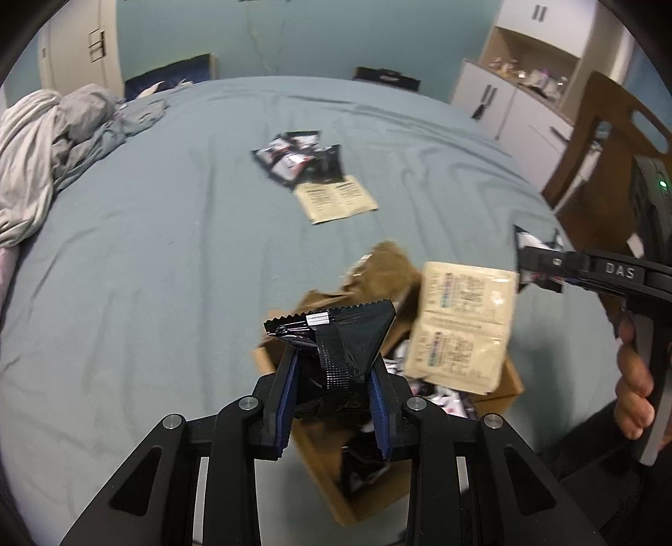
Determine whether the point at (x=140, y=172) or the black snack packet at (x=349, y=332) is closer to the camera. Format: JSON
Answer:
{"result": "black snack packet at (x=349, y=332)"}
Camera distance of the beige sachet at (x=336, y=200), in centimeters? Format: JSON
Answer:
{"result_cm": 33.2}
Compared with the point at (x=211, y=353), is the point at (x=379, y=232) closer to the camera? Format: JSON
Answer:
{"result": false}
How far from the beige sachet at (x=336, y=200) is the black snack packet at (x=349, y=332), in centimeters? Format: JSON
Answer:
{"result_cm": 26.4}
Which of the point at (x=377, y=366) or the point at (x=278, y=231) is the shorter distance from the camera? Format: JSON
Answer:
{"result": "point at (x=377, y=366)"}
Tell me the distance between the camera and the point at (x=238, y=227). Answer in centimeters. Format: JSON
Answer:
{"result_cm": 28.5}
